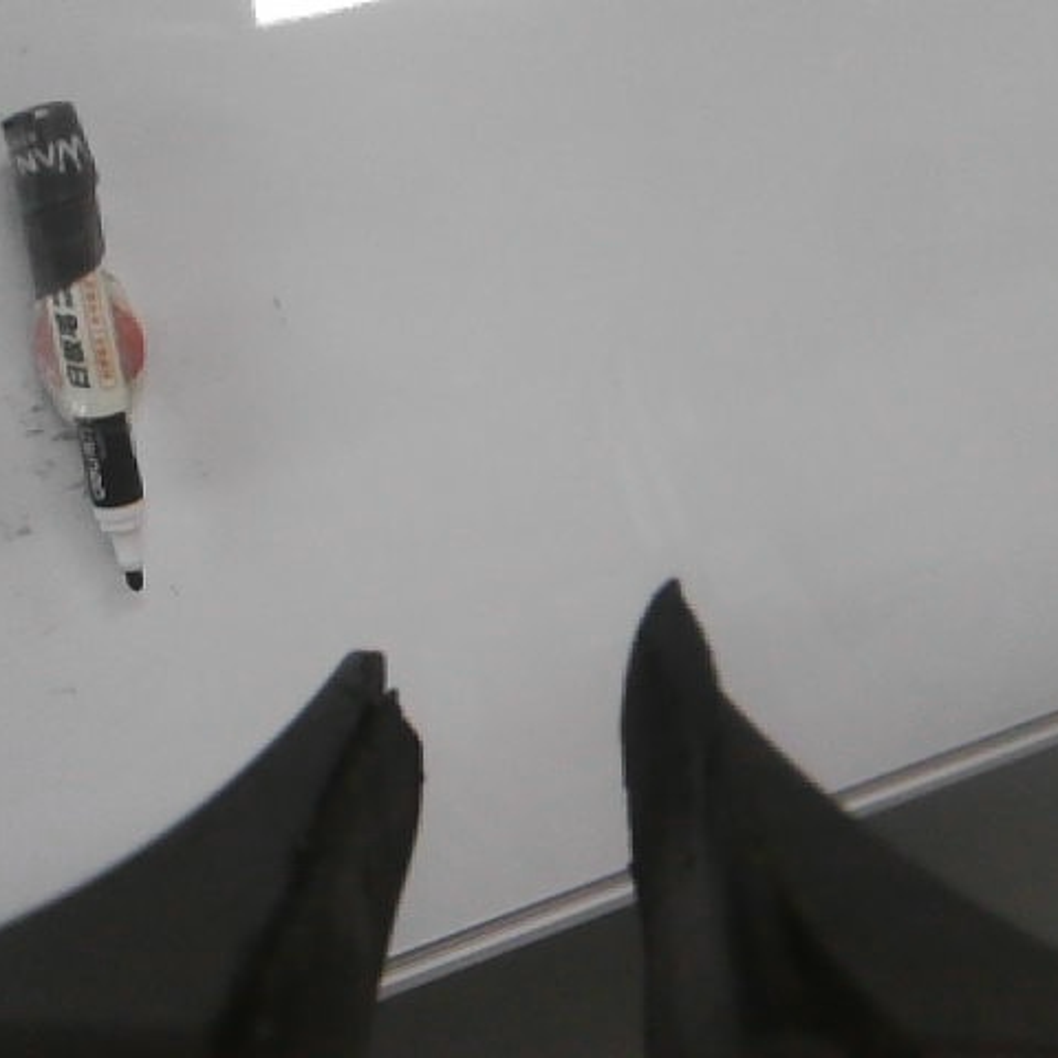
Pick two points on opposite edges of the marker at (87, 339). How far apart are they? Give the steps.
True size ≈ 13.3 cm
Edges: (54, 102), (120, 567)
Apparent size = √((120 − 54)² + (567 − 102)²) = 470 px
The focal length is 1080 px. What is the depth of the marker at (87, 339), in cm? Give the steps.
Depth = focal length × true size / apparent size = 1080 × 13.3 / 470 = 30.6 cm
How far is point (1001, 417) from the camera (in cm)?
41.8
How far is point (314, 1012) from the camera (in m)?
0.077
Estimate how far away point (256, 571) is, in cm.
35.9
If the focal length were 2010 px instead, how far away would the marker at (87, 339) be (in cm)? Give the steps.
Depth = focal length × true size / apparent size = 2010 × 13.3 / 470 = 56.9 cm
